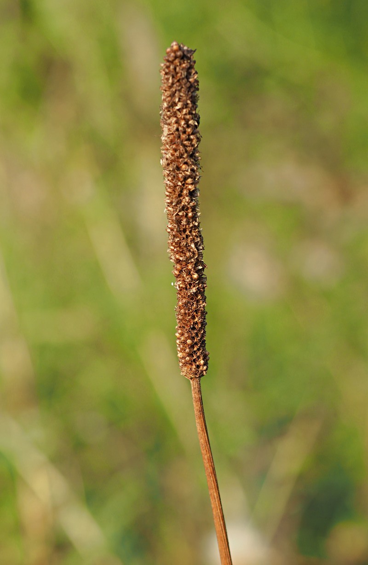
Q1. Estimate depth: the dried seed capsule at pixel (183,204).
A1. 15.2 cm

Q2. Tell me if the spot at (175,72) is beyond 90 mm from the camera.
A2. yes

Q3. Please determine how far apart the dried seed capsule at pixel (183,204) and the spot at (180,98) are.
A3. 2.3 cm

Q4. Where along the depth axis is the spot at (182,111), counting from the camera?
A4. 14.3 cm

